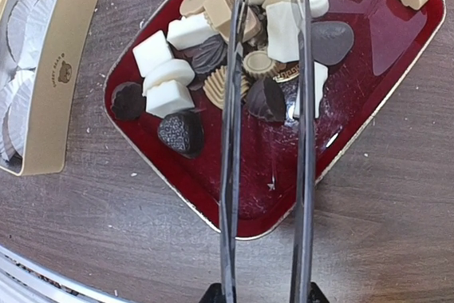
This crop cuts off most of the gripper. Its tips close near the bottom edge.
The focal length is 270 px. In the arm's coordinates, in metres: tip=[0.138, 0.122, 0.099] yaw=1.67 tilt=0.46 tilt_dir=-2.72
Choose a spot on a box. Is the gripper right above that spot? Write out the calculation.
Box: pixel (60, 79)
Going straight down, the gripper lands at: (283, 229)
Offset right in the picture ≈ -0.189 m
Offset up in the picture ≈ 0.121 m
Picture right, in the arm's axes = (cos(yaw), sin(yaw)) = (cos(1.67), sin(1.67)) = (-0.099, 0.995)
Picture up, in the arm's axes = (-sin(yaw), cos(yaw)) = (-0.995, -0.099)
Move = offset right · picture right + offset up · picture up = -0.189 · (-0.099, 0.995) + 0.121 · (-0.995, -0.099) = (-0.102, -0.200) m
Goal = tip + move = (0.138, 0.122) + (-0.102, -0.200) = (0.036, -0.078) m
Length of the move = √((-0.102)² + (-0.200)²) = 0.225 m
Lined up (within 0.02 m)? 0.225 ≥ 0.02, so no
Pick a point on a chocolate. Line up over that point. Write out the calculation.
Chocolate: pixel (283, 31)
Going straight down, the gripper lands at: (283, 229)
Offset right in the picture ≈ 0.005 m
Offset up in the picture ≈ 0.129 m
Picture right, in the arm's axes = (cos(yaw), sin(yaw)) = (cos(1.67), sin(1.67)) = (-0.099, 0.995)
Picture up, in the arm's axes = (-sin(yaw), cos(yaw)) = (-0.995, -0.099)
Move = offset right · picture right + offset up · picture up = 0.005 · (-0.099, 0.995) + 0.129 · (-0.995, -0.099) = (-0.129, -0.008) m
Goal = tip + move = (0.138, 0.122) + (-0.129, -0.008) = (0.009, 0.114) m
Length of the move = √((-0.129)² + (-0.008)²) = 0.129 m
Already lined up (within 0.02 m)? 0.129 ≥ 0.02, so no
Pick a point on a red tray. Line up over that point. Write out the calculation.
Red tray: pixel (375, 71)
Going straight down, the gripper lands at: (283, 229)
Offset right in the picture ≈ 0.067 m
Offset up in the picture ≈ 0.109 m
Picture right, in the arm's axes = (cos(yaw), sin(yaw)) = (cos(1.67), sin(1.67)) = (-0.099, 0.995)
Picture up, in the arm's axes = (-sin(yaw), cos(yaw)) = (-0.995, -0.099)
Move = offset right · picture right + offset up · picture up = 0.067 · (-0.099, 0.995) + 0.109 · (-0.995, -0.099) = (-0.115, 0.056) m
Goal = tip + move = (0.138, 0.122) + (-0.115, 0.056) = (0.023, 0.178) m
Length of the move = √((-0.115)² + 0.056²) = 0.128 m
Already lined up (within 0.02 m)? 0.128 ≥ 0.02, so no
